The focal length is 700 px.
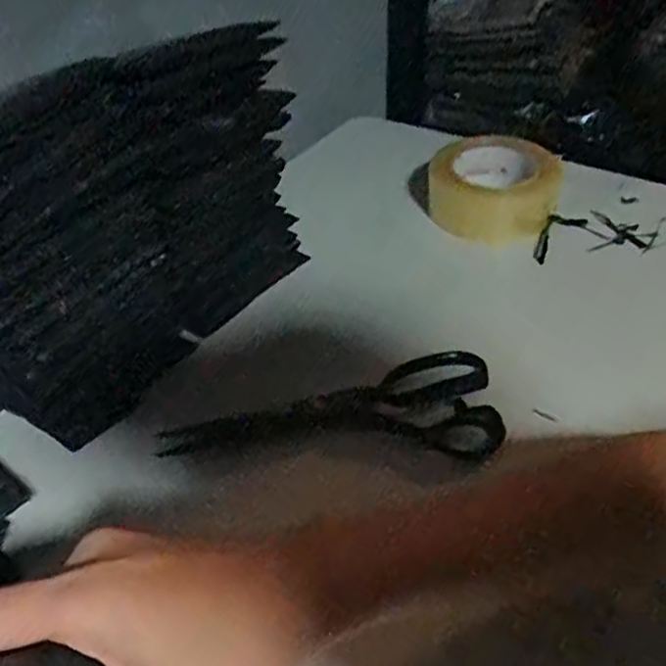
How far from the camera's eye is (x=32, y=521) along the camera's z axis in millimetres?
445

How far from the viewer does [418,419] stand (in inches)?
19.16

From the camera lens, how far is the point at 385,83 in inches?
36.62

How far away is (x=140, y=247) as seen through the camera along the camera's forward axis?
1.597 feet

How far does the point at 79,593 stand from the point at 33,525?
228 millimetres

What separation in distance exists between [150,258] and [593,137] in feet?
2.13

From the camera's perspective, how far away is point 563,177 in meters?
0.64

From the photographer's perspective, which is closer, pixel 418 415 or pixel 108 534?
pixel 108 534

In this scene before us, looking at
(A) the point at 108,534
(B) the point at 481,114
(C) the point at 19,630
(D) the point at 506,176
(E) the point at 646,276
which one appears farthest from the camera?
(B) the point at 481,114

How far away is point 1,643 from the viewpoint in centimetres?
23.1

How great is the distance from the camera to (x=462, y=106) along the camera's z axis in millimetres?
1042

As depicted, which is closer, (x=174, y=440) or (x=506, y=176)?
(x=174, y=440)

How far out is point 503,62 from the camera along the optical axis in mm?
880

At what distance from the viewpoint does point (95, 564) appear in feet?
0.81

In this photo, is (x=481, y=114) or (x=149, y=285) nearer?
(x=149, y=285)

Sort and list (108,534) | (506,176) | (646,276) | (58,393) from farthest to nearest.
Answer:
1. (506,176)
2. (646,276)
3. (58,393)
4. (108,534)

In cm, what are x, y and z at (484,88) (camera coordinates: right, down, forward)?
(20.6, -33.3, 95.7)

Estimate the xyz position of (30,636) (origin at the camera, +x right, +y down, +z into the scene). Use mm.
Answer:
(-100, 101, 234)

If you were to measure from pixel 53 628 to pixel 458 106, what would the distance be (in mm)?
967

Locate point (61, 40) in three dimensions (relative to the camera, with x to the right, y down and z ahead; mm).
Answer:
(-201, -216, 521)

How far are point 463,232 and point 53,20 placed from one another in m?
0.40

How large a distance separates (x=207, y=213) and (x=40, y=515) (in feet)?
0.78

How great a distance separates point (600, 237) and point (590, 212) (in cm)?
2.9
